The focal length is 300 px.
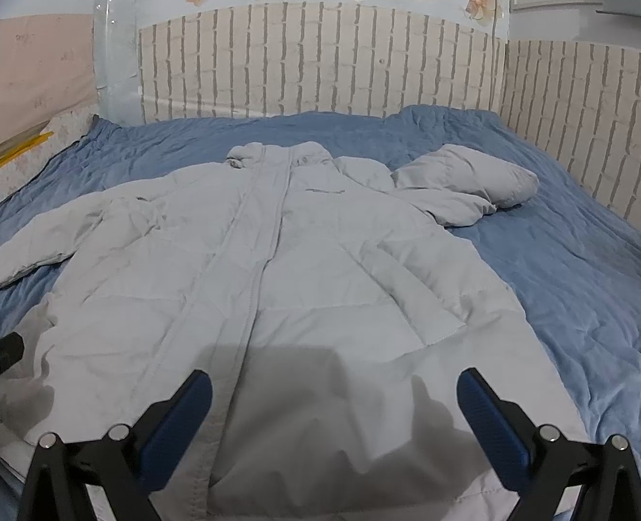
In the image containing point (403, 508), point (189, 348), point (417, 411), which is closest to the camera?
point (403, 508)

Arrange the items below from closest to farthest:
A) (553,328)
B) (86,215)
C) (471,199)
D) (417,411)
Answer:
(417,411)
(553,328)
(86,215)
(471,199)

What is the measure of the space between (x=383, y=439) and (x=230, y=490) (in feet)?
0.266

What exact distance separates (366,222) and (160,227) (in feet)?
0.916

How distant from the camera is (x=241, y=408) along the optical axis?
0.487ft

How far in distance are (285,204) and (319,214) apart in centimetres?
6.0

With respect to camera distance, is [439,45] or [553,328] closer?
[553,328]

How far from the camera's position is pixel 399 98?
120.9 centimetres

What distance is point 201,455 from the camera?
117mm

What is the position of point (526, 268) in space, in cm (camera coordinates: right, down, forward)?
(30.9, 0.6, 36.7)

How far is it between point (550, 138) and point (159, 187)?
134.3 centimetres

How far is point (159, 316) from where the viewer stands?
0.207 metres

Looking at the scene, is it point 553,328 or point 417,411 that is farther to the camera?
point 553,328

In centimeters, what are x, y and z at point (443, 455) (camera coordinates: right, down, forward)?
(6.1, 9.7, 11.5)

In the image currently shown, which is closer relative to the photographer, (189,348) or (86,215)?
(189,348)

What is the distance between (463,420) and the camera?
129 mm

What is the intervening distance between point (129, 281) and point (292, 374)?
7.61 inches

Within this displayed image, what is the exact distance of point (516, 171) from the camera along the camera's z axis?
46.0 centimetres

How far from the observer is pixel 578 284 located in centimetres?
34.1

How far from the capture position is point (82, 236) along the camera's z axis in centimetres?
35.4

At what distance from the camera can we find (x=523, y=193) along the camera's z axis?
0.474m

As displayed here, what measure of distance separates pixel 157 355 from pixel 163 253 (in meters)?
0.149

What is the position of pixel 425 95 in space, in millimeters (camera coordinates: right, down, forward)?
(488, -803, 1193)
